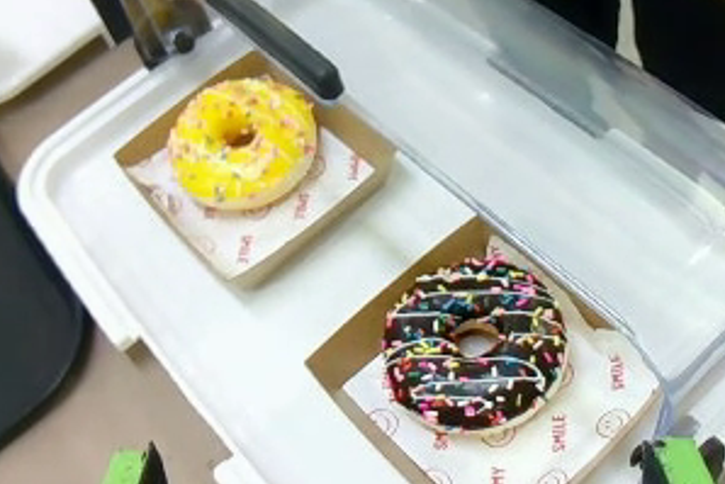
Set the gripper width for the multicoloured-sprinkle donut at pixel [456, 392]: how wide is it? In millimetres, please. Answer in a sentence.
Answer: For the multicoloured-sprinkle donut at pixel [456, 392], the width is 88 millimetres.
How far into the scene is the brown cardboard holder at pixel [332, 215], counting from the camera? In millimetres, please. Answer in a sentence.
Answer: The range from the camera to the brown cardboard holder at pixel [332, 215] is 503 millimetres.
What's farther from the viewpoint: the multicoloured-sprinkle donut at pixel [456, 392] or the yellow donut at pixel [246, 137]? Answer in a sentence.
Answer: For the multicoloured-sprinkle donut at pixel [456, 392] versus the yellow donut at pixel [246, 137], the deeper object is the yellow donut.
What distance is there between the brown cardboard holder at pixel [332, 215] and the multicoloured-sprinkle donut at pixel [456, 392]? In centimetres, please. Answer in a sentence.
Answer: The direct distance between the brown cardboard holder at pixel [332, 215] and the multicoloured-sprinkle donut at pixel [456, 392] works out to 14.4 centimetres.
